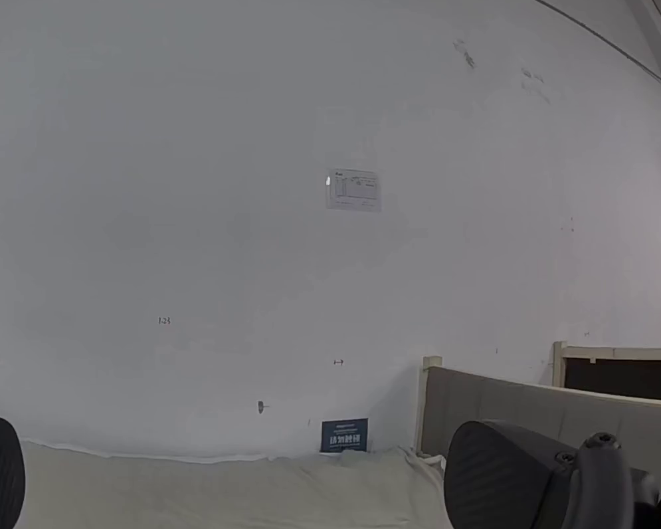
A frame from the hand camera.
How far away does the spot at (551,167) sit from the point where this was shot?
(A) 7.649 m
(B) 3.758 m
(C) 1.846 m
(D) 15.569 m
C
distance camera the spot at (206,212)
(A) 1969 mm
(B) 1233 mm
B
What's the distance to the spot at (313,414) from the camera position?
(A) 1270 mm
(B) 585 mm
A
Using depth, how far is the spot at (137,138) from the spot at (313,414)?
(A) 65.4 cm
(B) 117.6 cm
B
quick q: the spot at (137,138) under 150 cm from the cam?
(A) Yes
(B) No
A
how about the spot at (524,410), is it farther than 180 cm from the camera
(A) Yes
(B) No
B
